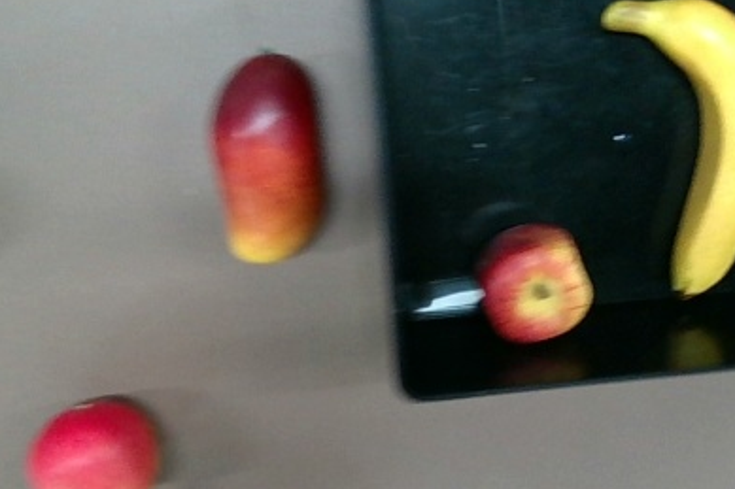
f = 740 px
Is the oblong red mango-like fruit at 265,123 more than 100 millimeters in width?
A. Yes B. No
B
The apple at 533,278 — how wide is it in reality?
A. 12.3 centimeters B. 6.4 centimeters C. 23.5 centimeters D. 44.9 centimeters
B
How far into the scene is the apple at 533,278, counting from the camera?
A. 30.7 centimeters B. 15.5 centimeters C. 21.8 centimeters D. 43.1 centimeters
D
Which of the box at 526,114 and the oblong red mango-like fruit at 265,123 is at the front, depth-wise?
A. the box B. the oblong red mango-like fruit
B
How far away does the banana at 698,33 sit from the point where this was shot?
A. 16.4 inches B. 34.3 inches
A
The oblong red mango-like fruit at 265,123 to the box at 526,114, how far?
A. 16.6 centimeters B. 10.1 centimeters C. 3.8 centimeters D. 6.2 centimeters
A
